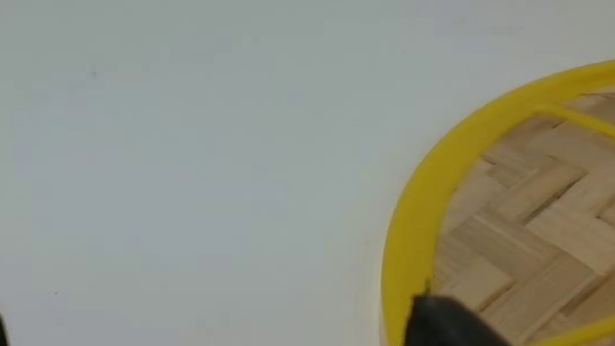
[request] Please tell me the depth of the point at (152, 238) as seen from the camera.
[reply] about 31.5 cm
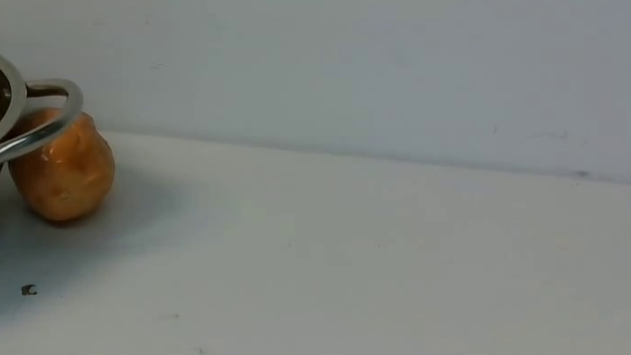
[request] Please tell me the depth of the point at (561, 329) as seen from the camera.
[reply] about 42.4 cm
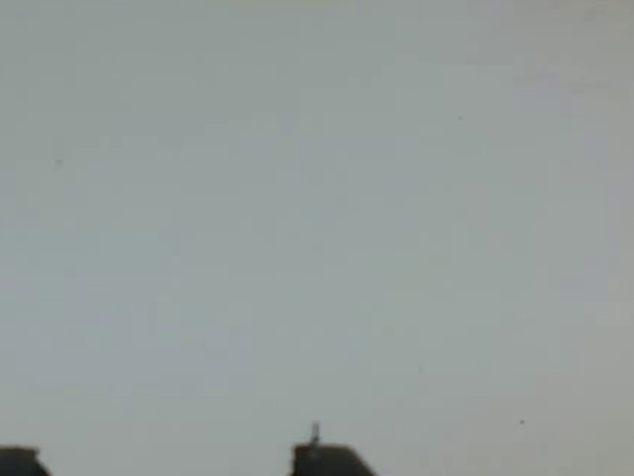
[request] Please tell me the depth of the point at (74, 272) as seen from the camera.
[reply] about 34.3 cm
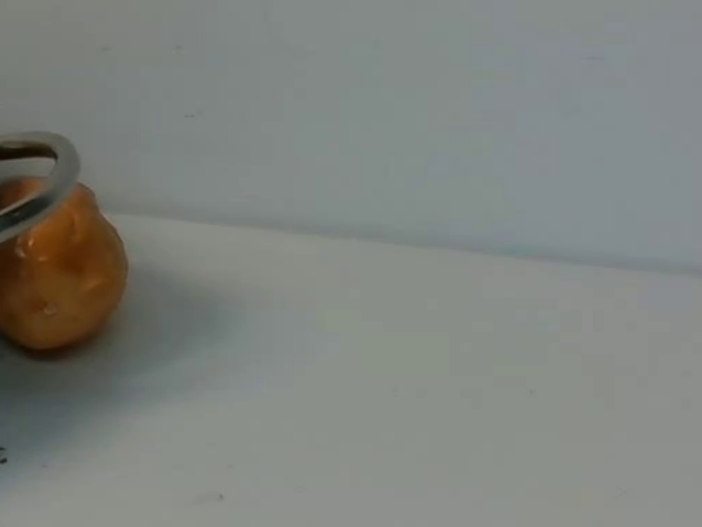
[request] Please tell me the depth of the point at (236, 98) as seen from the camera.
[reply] about 57.0 cm
